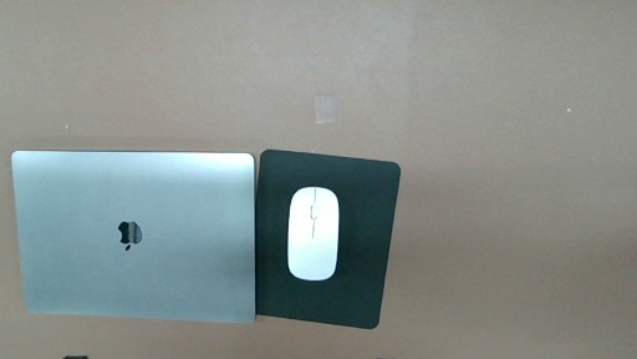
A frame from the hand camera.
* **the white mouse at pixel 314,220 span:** 4 inches
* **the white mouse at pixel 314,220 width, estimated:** 2 inches
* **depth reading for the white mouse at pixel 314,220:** 22 inches
